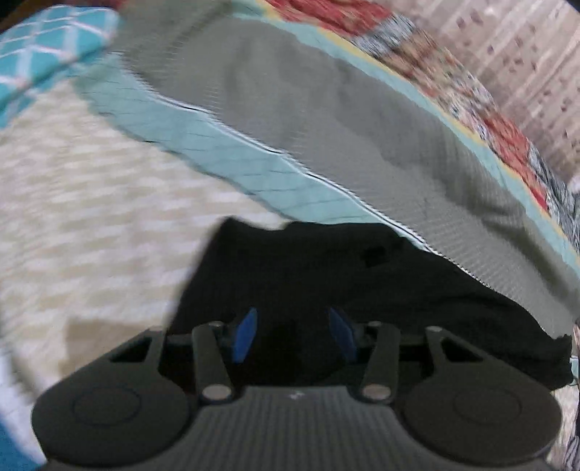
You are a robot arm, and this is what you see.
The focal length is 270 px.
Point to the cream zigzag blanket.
(91, 217)
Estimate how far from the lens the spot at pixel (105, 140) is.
0.252 meters
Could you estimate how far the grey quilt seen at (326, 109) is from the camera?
0.384 meters
